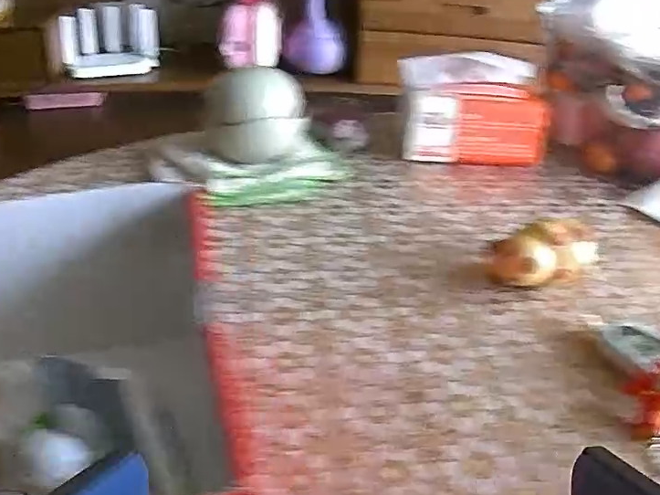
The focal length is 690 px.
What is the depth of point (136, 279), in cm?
37.9
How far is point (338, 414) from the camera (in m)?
0.38
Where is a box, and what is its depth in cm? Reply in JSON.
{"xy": [471, 109], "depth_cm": 60.8}
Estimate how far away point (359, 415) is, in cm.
37.9
